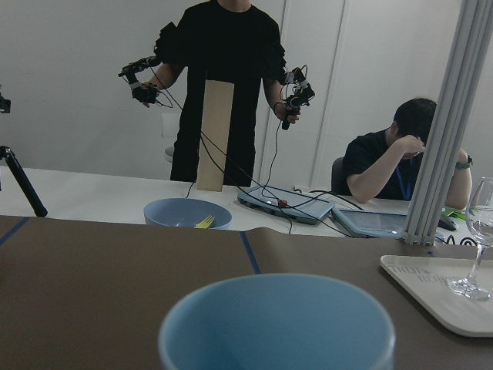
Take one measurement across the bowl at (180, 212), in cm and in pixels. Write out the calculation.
Actual size ~ 19.4 cm
Edge pixels: (144, 210), (231, 215)
Size in pixels = sqrt((231 - 144)**2 + (215 - 210)**2) = 87 px
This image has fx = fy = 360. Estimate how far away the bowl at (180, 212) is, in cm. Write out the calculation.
Depth = focal length * actual size / size in pixels = 360 * 19.4 / 87 = 80.3 cm
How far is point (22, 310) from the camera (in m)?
0.399
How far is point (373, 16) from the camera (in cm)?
252.9
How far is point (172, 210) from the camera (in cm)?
85.7
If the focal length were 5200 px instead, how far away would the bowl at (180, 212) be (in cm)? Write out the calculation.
Depth = focal length * actual size / size in pixels = 5200 * 19.4 / 87 = 1159.5 cm
